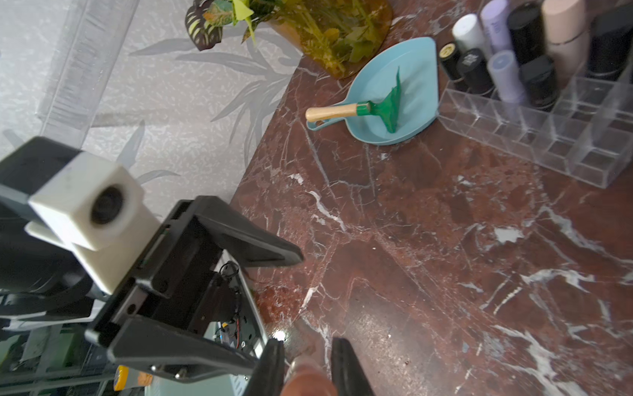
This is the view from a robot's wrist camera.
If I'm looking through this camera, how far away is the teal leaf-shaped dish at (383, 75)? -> About 0.408 m.
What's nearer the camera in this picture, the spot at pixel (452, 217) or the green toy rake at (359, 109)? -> The spot at pixel (452, 217) is nearer.
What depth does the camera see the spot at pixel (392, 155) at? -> 0.359 m from the camera.
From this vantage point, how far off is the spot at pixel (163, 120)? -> That's 0.589 m.
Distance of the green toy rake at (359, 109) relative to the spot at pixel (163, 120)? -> Estimated: 0.477 m.
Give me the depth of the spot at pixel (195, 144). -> Estimated at 0.648 m.
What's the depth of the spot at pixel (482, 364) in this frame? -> Around 0.231 m.
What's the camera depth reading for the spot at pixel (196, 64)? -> About 0.576 m.
